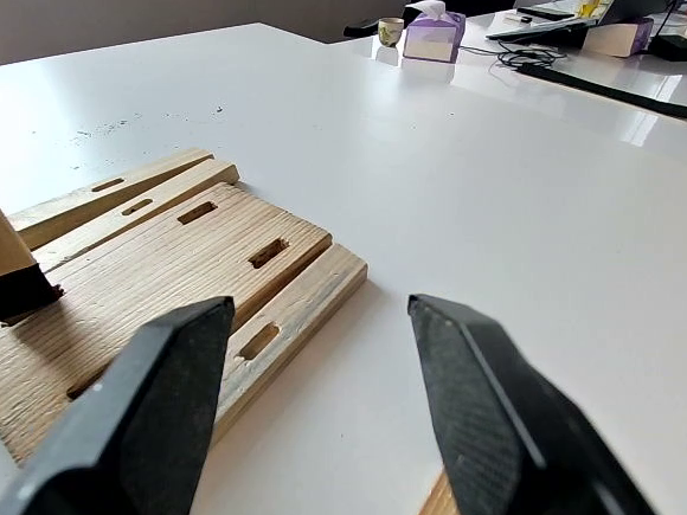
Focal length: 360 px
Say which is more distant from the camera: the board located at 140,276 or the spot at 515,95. The spot at 515,95
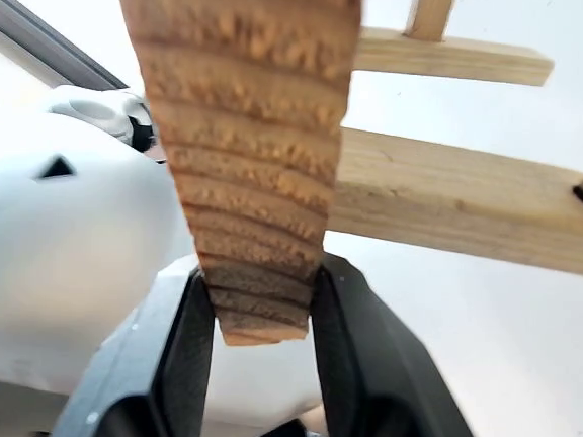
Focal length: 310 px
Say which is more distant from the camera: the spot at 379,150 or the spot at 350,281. The spot at 379,150
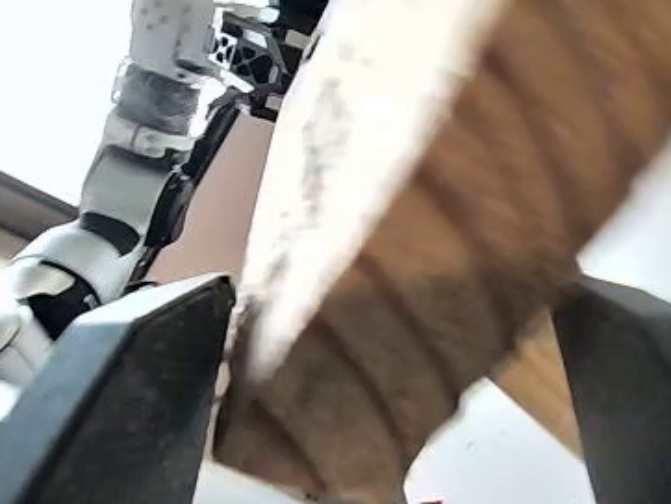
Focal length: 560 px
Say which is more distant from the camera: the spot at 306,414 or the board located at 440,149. The spot at 306,414
